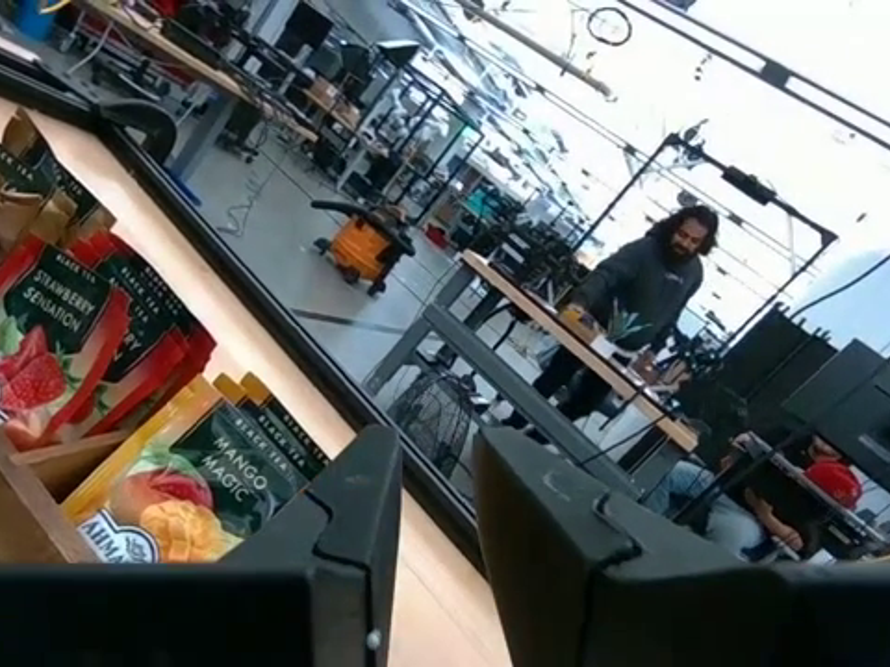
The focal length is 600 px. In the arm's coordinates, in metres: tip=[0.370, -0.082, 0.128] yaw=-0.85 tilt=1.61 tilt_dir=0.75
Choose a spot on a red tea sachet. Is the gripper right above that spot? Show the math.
Red tea sachet: at (34, 336)
Going straight down, the gripper lands: below the image
Error right in the image ≈ -0.096 m
Error up in the image ≈ 0.083 m
Image right, in the arm's axes = (cos(yaw), sin(yaw)) = (cos(-0.85), sin(-0.85)) = (0.660, -0.751)
Image up, in the arm's axes = (-sin(yaw), cos(yaw)) = (0.751, 0.660)
Move = error right × image right + error up × image up = -0.096 × (0.660, -0.751) + 0.083 × (0.751, 0.660) = (-0.001, 0.127) m
Goal = tip + move = (0.370, -0.082) + (-0.001, 0.127) = (0.369, 0.045) m
Distance to move = √((-0.001)² + 0.127²) = 0.127 m
Lined up (within 0.02 m)? 0.127 ≥ 0.02, so no
